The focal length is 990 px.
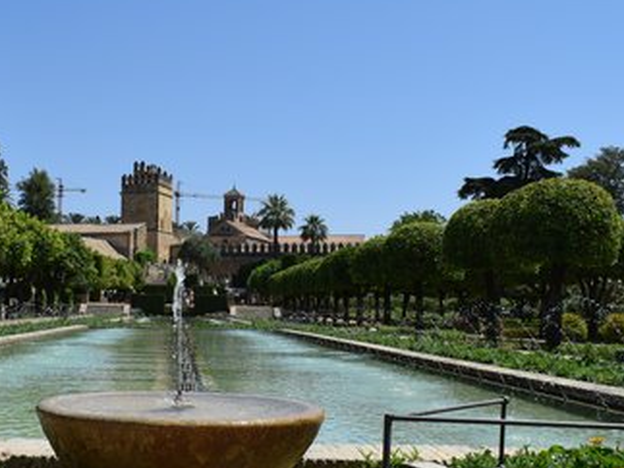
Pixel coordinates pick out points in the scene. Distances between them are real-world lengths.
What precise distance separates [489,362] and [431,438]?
823 centimetres

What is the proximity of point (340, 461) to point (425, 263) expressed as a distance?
2940cm

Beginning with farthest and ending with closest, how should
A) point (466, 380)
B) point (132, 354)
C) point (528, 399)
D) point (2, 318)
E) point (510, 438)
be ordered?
point (2, 318), point (132, 354), point (466, 380), point (528, 399), point (510, 438)

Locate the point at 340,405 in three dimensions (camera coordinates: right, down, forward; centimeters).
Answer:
(36, 215, 1250)

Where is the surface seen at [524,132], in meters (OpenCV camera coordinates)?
(12.22, -5.86, 59.51)

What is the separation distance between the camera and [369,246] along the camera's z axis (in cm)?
4011

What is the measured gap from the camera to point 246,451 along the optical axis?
485 centimetres

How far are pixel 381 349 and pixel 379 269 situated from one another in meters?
15.7

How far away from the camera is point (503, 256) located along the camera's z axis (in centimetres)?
2477

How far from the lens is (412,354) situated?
20.3 metres

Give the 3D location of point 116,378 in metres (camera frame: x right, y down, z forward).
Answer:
(-3.12, 2.31, 15.59)

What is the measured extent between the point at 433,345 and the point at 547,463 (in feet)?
50.8

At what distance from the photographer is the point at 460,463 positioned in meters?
6.91

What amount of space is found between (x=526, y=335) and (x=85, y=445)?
30273 mm

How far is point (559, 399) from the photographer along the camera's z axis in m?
13.8

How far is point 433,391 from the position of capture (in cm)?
1494

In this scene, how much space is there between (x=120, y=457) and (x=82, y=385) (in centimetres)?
976

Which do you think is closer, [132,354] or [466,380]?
[466,380]

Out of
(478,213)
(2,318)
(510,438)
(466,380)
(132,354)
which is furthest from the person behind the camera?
(2,318)

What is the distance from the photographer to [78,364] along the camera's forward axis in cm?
1869

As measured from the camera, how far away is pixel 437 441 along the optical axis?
9537 mm

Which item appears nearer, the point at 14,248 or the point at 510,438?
the point at 510,438

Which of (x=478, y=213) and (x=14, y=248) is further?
(x=14, y=248)
